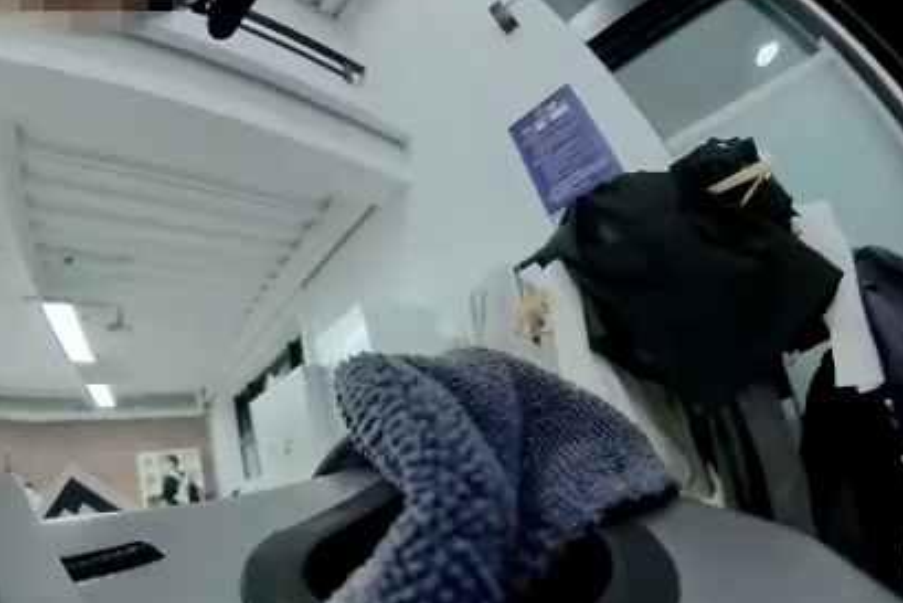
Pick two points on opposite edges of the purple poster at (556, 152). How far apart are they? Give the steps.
Real size: about 28.3 cm
Edges: (528, 171), (595, 128)
Size in pixels = sqrt((595 - 528)^2 + (171 - 128)^2) = 80 px
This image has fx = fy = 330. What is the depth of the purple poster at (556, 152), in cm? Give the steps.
Distance = focal length * real size / size in pixels = 330 * 28.3 / 80 = 116.7 cm
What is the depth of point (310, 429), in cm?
125.6
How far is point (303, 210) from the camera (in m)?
2.003
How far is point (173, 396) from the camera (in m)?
4.203
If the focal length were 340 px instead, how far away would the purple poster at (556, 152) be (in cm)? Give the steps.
Distance = focal length * real size / size in pixels = 340 * 28.3 / 80 = 120.3 cm
